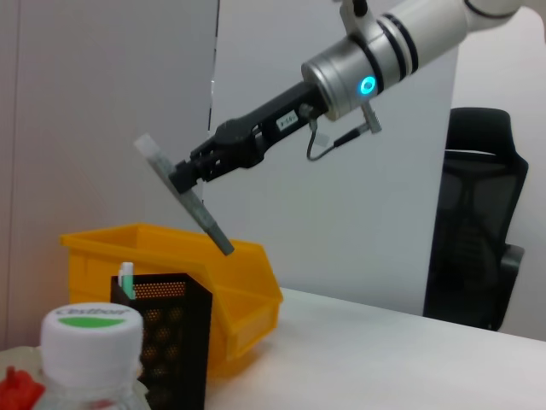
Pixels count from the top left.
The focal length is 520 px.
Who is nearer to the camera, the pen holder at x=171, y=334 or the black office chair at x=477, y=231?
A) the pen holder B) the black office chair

A) the pen holder

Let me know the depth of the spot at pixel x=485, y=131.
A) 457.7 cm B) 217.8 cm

B) 217.8 cm

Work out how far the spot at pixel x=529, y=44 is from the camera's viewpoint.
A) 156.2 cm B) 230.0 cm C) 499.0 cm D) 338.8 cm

B) 230.0 cm

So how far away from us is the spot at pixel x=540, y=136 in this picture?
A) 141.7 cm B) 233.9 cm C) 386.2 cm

B) 233.9 cm

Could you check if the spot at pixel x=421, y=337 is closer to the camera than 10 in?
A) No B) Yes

A) No

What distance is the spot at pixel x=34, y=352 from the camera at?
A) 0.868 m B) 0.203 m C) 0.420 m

C) 0.420 m

